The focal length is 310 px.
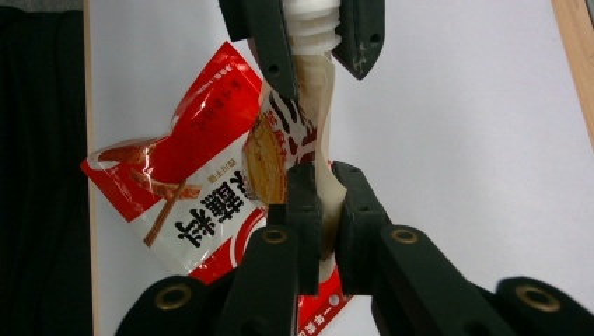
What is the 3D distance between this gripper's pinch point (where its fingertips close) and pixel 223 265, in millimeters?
159

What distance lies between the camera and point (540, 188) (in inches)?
12.27

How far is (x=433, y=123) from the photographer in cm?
30.1

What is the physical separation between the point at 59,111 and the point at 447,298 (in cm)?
38.0

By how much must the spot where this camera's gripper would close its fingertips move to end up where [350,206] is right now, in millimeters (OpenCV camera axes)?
(5, 3, -37)

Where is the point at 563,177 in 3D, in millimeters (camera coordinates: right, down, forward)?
(283, 10, 320)

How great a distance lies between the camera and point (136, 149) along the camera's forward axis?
21.9 cm

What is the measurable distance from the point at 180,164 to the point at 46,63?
22.3 centimetres

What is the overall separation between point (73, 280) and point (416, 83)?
38.2 cm

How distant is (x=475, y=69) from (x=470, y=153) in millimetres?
95

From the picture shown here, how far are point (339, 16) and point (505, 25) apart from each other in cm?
36.1

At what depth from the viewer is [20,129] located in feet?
0.964

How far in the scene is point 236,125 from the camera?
0.243 m

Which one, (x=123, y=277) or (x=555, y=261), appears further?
(x=555, y=261)

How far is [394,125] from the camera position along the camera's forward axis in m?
0.292

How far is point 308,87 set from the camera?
8.3cm

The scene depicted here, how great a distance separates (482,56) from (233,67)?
269 millimetres

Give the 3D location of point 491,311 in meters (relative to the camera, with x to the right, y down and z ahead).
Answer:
(0.029, 0.022, 0.045)

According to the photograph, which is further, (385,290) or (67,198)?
(67,198)

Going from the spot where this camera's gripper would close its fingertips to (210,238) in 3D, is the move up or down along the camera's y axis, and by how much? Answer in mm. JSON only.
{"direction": "down", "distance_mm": 49}

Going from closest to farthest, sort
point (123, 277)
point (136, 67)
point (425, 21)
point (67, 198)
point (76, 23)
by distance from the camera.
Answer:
1. point (123, 277)
2. point (136, 67)
3. point (67, 198)
4. point (425, 21)
5. point (76, 23)

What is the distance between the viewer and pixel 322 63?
0.083 meters

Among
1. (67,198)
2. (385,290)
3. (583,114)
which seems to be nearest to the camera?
(385,290)

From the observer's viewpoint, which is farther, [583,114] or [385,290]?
[583,114]

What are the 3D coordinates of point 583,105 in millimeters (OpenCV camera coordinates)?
(351, -76, 370)

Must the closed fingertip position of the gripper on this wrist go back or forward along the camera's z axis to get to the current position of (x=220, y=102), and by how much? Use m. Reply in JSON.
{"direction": "forward", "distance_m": 0.126}

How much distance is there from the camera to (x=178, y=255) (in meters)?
0.231
